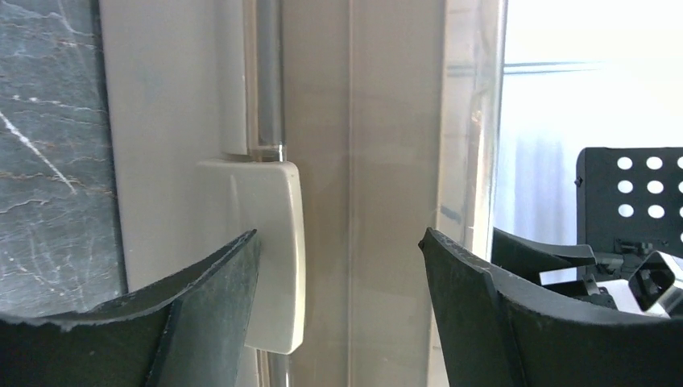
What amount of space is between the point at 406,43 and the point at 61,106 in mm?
180

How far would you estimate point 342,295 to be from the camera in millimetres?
181

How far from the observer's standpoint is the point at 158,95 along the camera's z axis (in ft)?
0.579

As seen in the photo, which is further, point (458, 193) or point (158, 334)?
point (458, 193)

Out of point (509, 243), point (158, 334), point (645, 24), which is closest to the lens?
point (158, 334)

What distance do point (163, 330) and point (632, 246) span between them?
75.6 cm

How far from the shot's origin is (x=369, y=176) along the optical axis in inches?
6.31

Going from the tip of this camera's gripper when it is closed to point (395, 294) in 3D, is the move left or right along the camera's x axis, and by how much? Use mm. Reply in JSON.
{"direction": "right", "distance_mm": 26}

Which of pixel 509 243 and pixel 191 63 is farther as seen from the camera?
pixel 509 243

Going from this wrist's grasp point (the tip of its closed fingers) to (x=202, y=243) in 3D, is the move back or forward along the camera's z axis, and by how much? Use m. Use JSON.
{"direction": "forward", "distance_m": 0.021}

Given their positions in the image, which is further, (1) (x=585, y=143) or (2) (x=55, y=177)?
(1) (x=585, y=143)

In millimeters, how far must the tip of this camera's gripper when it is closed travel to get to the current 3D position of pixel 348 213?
20

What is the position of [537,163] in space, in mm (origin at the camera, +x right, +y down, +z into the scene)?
(450, -75, 820)

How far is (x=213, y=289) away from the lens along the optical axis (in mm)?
94

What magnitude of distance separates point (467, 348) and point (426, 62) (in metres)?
0.109

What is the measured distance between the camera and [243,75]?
15.4 centimetres

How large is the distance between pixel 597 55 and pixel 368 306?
2.979 feet

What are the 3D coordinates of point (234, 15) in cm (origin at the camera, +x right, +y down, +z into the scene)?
(-4.9, -7.8, 15.1)

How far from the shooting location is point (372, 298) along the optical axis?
17.8cm

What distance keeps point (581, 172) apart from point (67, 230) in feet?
2.498

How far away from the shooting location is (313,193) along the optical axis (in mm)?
165

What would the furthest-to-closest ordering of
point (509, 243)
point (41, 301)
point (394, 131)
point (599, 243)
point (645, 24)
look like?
1. point (645, 24)
2. point (599, 243)
3. point (509, 243)
4. point (41, 301)
5. point (394, 131)

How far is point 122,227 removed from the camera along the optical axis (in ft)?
0.696

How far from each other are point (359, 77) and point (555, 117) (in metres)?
0.836

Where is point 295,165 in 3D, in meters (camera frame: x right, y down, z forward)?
(-0.023, -0.013, 0.154)

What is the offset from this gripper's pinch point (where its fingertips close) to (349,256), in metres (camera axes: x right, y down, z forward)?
(0.003, 0.012, 0.025)

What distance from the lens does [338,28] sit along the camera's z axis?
14.9cm
